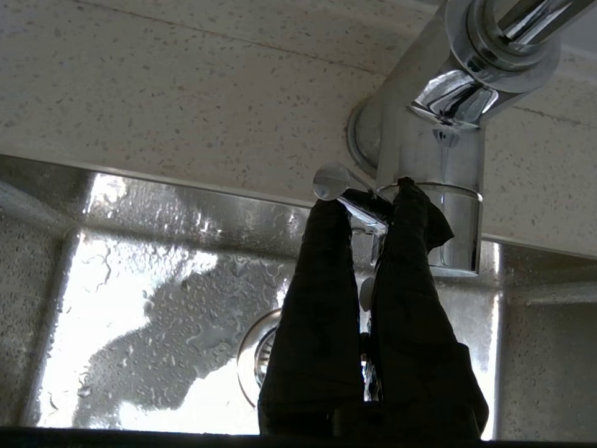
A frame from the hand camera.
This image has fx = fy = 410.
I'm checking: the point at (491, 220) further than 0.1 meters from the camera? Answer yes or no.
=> Yes
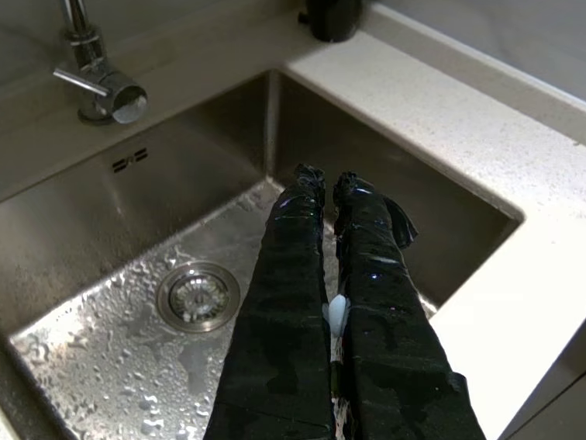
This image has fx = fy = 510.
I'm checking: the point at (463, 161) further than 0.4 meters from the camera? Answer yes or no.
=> Yes
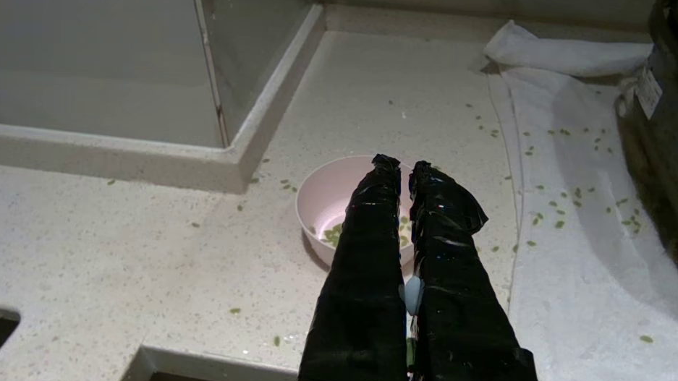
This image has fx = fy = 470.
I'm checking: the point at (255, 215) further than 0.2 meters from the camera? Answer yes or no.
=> Yes
